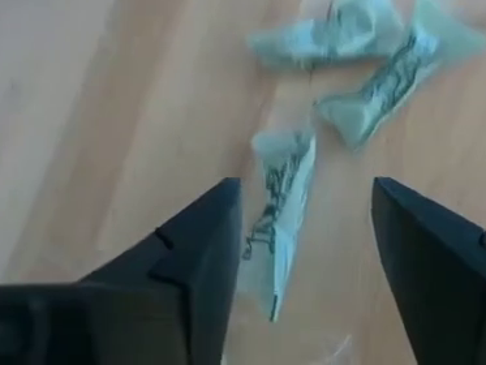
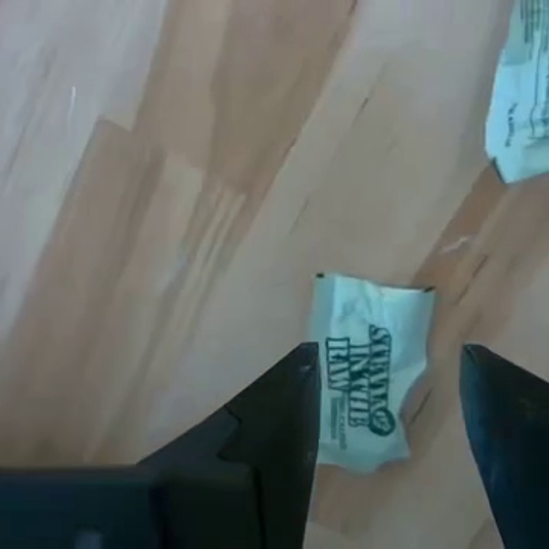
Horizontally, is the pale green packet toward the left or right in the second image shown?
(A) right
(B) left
(A)
